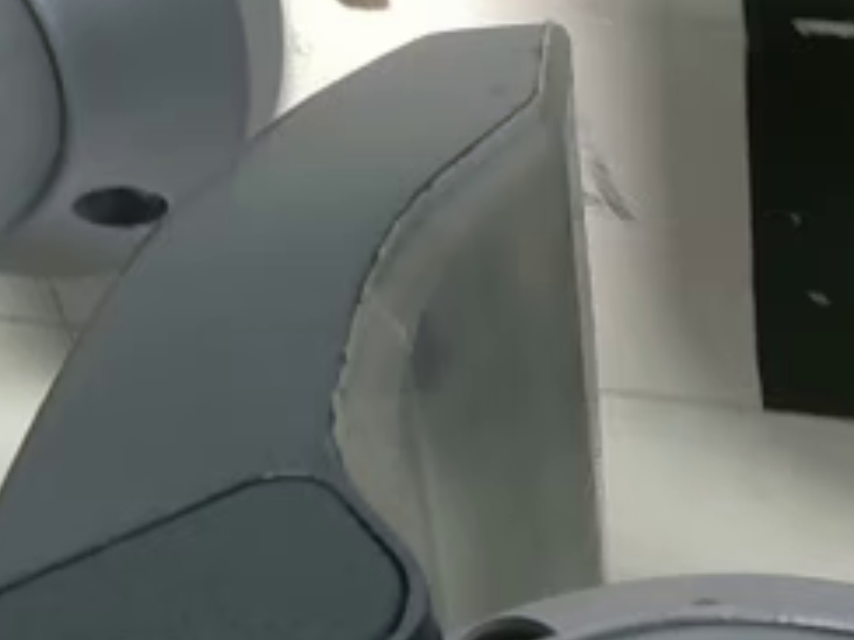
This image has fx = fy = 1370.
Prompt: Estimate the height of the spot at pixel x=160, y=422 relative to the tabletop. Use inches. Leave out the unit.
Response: 4.1

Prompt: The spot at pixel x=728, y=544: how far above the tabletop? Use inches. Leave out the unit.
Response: 0.0

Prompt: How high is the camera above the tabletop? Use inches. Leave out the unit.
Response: 5.9

